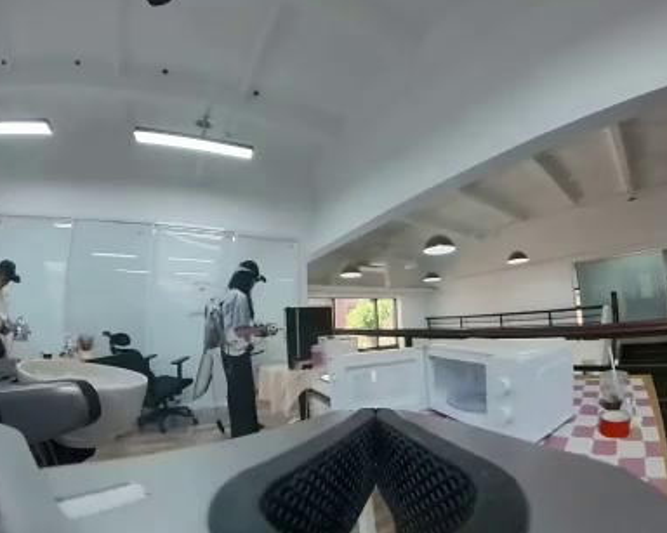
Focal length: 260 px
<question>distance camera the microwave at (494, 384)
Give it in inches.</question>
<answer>22.4 in</answer>
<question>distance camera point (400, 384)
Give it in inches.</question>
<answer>33.9 in</answer>
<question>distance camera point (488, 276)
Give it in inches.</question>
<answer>244.9 in</answer>
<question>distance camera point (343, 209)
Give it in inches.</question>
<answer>129.0 in</answer>
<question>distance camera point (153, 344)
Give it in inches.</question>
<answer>120.3 in</answer>
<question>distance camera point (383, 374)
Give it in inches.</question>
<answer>33.8 in</answer>
